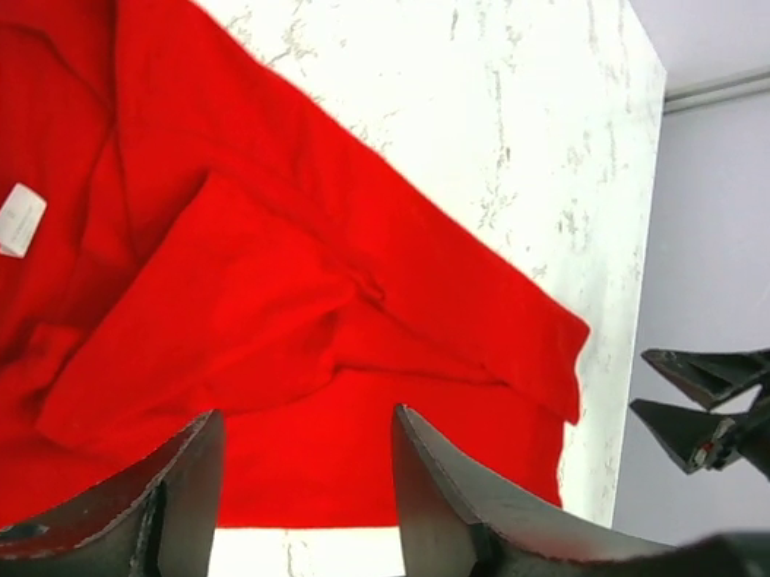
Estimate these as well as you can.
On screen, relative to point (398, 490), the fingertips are higher.
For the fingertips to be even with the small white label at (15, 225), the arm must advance 114 mm.
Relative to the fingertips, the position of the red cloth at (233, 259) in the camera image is higher.
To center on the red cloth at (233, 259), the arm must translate left.
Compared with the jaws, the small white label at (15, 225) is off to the left.
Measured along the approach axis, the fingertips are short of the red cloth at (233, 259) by 162 mm.
